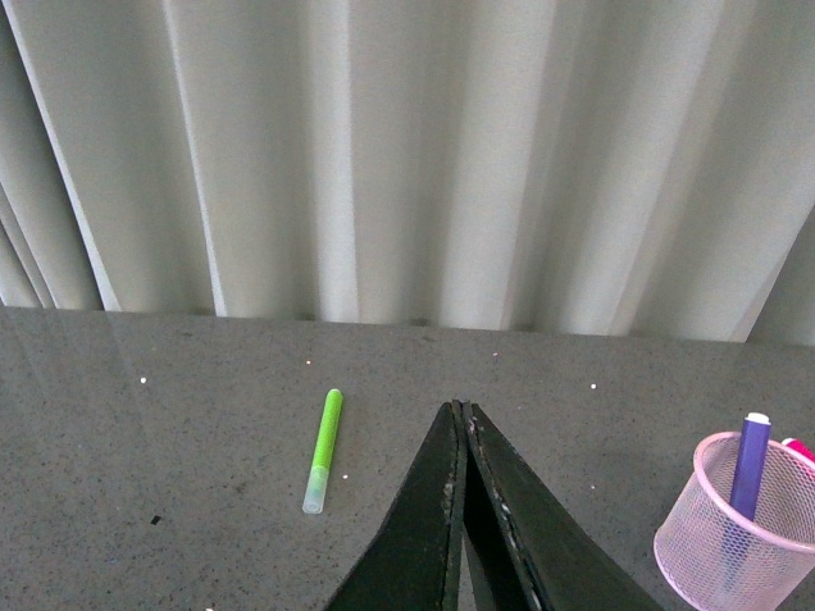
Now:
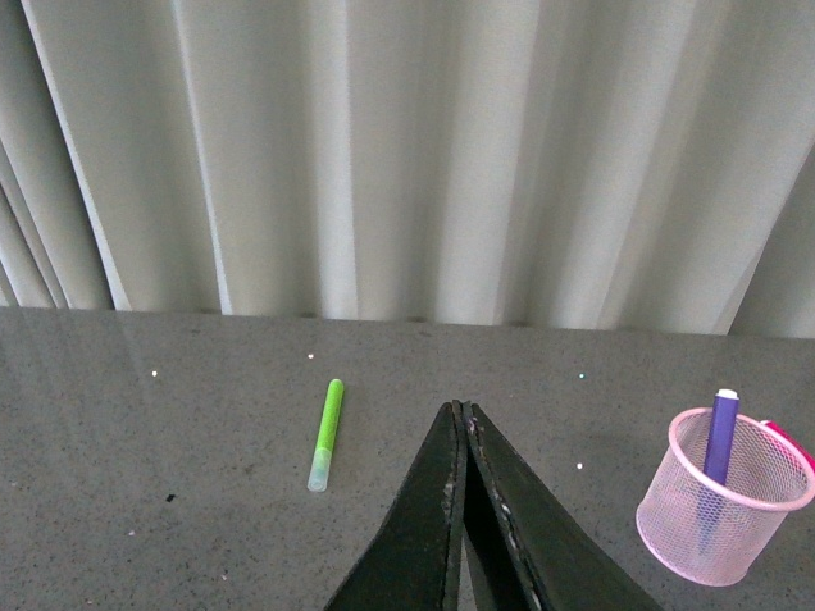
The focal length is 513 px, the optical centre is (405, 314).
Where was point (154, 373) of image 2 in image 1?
[143, 380]
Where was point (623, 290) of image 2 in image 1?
[637, 294]
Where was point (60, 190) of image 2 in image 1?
[44, 184]
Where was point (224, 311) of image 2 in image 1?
[218, 313]
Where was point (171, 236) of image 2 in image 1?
[162, 234]
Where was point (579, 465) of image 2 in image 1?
[592, 486]
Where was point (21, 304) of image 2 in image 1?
[5, 303]
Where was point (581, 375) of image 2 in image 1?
[593, 386]
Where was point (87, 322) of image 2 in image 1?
[75, 323]
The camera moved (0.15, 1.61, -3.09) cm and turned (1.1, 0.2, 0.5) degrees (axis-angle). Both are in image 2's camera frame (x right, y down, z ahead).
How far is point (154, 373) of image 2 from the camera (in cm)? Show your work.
Match in image 1: (143, 380)
Lens distortion: small
Corrected for the turn = (143, 380) rotated by (-1.1, -0.2, -0.5) degrees = (141, 392)
Parallax in y = 392 - 373 = 19 px
Pixels from centre = 392 - 314 = 78 px
Depth = (focal length · move down - pixels from centre · move ahead) / parallax = (513 · 1.61 - 78 · (-3.09)) / 19 = (825.93 - (-241.02)) / 19 = 1066.95 / 19 = 56.2 cm
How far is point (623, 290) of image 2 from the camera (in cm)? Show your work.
Match in image 1: (637, 294)
Lens distortion: small
Corrected for the turn = (637, 294) rotated by (-1.1, -0.2, -0.5) degrees = (635, 302)
Parallax in x = 635 - 623 = 12 px
Pixels from centre = 635 - 405 = 230 px
Depth = (focal length · move right - pixels from centre · move ahead) / parallax = (513 · 0.15 - 230 · (-3.09)) / 12 = (76.95 - (-710.7)) / 12 = 787.65 / 12 = 65.6 cm
